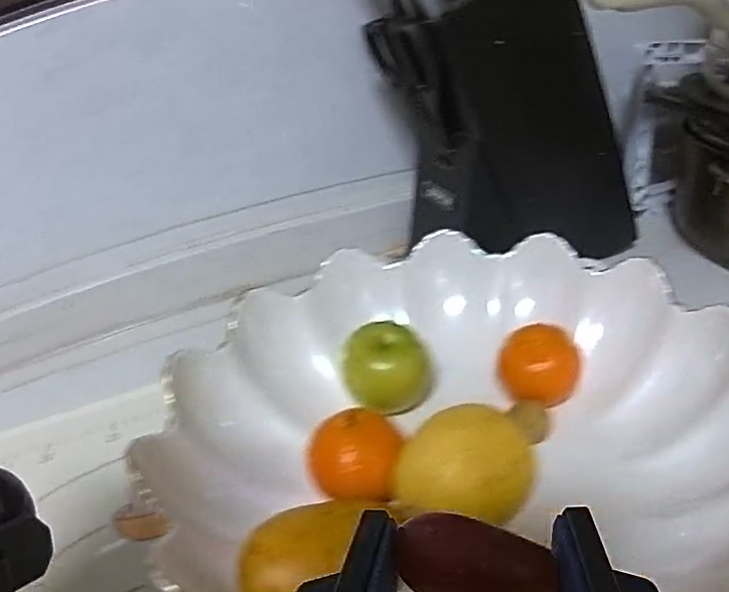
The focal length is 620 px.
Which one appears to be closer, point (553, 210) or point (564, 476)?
point (564, 476)

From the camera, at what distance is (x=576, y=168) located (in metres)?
0.420

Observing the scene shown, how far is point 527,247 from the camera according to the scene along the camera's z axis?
14.16 inches

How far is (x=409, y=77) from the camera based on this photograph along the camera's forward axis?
1.290 feet

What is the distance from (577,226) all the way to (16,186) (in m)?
0.423

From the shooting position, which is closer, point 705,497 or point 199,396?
point 705,497

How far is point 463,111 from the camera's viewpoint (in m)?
0.378

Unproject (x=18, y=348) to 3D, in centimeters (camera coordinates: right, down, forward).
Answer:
(-28.2, 3.4, 44.6)

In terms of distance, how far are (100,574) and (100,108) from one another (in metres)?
0.311

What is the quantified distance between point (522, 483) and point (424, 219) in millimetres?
269

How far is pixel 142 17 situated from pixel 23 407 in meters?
0.285

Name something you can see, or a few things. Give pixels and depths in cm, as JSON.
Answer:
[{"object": "date", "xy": [477, 565], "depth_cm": 10.6}]

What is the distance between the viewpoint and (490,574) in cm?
10.5

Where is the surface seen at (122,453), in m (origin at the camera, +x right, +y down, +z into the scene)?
(-0.149, 0.090, 0.348)

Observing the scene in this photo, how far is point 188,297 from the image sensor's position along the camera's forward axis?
18.98 inches

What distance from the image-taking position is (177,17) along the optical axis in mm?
401

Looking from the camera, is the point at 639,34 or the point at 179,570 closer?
the point at 179,570

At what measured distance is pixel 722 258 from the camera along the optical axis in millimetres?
445
